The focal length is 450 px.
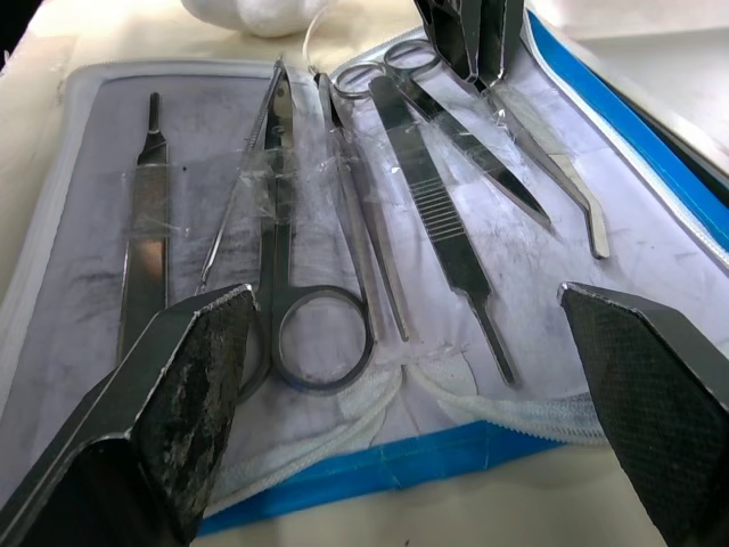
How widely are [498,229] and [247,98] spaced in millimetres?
105

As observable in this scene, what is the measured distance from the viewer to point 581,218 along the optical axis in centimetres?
11.5

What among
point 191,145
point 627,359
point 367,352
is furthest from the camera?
point 191,145

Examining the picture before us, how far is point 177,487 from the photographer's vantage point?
0.207 feet

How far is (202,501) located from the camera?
72 millimetres

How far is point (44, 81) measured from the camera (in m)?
0.180

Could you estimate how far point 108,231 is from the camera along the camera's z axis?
0.385 feet

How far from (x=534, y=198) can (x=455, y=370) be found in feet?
0.182

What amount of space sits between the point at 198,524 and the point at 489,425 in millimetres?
55

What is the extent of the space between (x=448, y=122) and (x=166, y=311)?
0.359 feet

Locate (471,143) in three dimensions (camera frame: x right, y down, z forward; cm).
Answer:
(3.3, -4.0, 13.8)

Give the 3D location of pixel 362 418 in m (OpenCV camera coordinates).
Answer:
(0.000, 0.030, 0.090)

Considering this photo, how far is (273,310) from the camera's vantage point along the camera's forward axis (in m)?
0.105

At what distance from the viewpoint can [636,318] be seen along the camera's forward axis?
0.242ft

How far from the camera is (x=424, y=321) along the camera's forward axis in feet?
0.337

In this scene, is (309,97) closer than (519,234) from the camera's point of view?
No

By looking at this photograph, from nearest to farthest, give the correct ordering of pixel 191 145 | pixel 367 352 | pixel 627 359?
1. pixel 627 359
2. pixel 367 352
3. pixel 191 145

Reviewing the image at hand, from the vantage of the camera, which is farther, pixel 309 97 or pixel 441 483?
pixel 309 97

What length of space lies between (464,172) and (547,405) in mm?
71

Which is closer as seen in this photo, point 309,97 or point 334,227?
point 334,227

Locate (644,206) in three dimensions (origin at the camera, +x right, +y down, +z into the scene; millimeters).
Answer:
(73, -17, 115)

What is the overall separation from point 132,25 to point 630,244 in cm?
24.9

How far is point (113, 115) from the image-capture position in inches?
6.07
